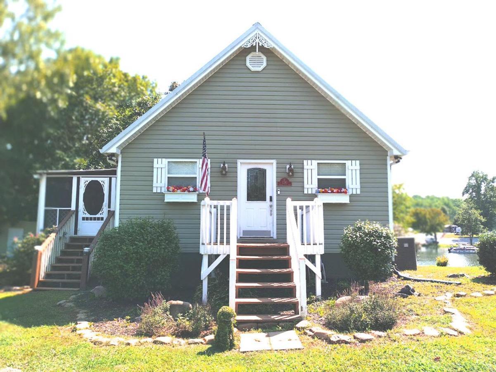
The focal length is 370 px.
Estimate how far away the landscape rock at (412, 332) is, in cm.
547.7
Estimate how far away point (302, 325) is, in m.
6.016
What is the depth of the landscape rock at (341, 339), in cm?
529.3
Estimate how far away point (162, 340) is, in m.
5.559
